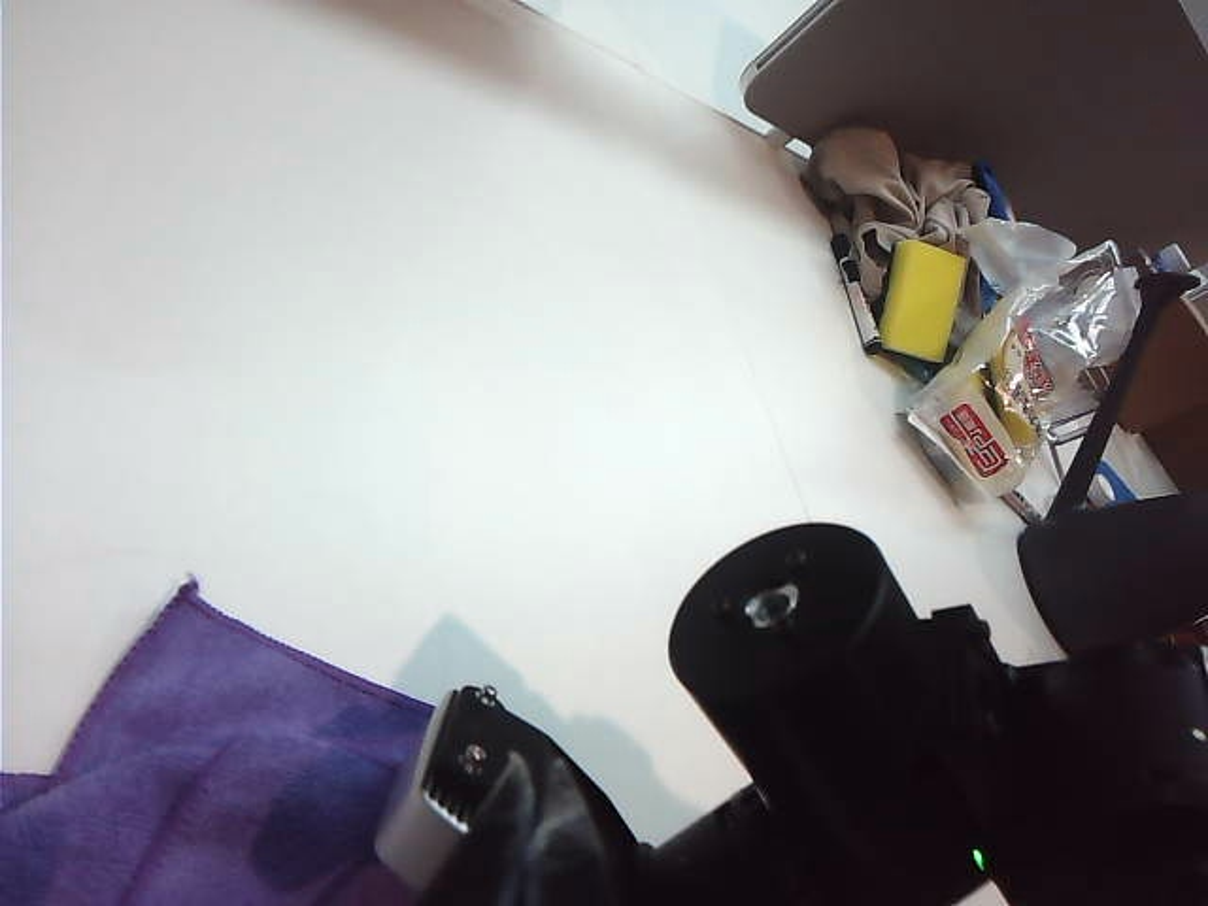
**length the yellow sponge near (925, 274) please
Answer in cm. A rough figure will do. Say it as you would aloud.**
ten centimetres

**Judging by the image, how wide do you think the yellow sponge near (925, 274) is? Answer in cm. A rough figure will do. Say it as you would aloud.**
seven centimetres

